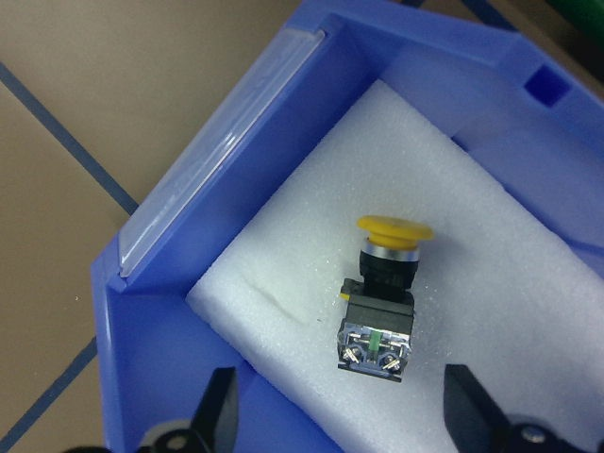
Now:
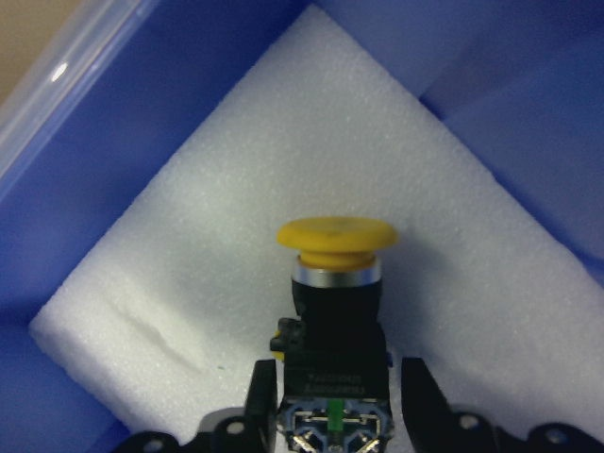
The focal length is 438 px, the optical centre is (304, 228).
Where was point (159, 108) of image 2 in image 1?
[284, 149]
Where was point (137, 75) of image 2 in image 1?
[276, 131]
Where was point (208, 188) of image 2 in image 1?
[309, 199]
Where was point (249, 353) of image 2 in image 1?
[338, 310]
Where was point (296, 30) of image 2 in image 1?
[368, 96]
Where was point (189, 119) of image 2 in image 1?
[298, 155]
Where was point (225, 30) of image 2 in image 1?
[326, 101]
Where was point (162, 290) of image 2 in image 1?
[279, 268]
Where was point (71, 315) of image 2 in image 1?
[217, 286]
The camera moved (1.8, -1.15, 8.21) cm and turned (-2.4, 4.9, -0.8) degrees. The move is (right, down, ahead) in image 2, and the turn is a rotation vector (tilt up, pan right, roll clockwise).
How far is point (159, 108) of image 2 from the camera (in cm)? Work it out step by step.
Match in image 1: (284, 149)
Lens distortion: small
Without the rotation = (284, 149) rotated by (2.4, -4.9, 0.8) degrees = (247, 129)
Disparity in x = 247 - 159 = 88 px
Pixels from centre = 247 - 304 = -57 px
Depth = (focal length · move right - pixels from centre · move ahead) / disparity = (438 · 1.8 - (-57) · 8.21) / 88 = (788.4 - (-467.97)) / 88 = 1256.37 / 88 = 14.3 cm
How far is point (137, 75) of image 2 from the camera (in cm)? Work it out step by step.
Match in image 1: (276, 131)
Lens distortion: small
Without the rotation = (276, 131) rotated by (2.4, -4.9, 0.8) degrees = (239, 110)
Disparity in x = 239 - 137 = 102 px
Pixels from centre = 239 - 304 = -65 px
Depth = (focal length · move right - pixels from centre · move ahead) / disparity = (438 · 1.8 - (-65) · 8.21) / 102 = (788.4 - (-533.65)) / 102 = 1322.05 / 102 = 13.0 cm
